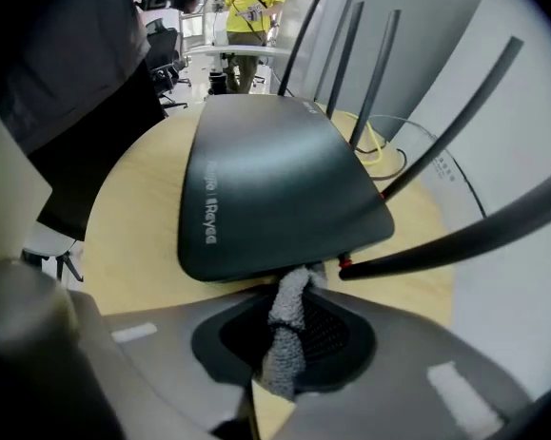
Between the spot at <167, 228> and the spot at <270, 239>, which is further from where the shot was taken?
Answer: the spot at <167, 228>
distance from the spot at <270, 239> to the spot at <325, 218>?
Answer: 43 millimetres
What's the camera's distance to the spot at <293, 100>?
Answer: 187 millimetres
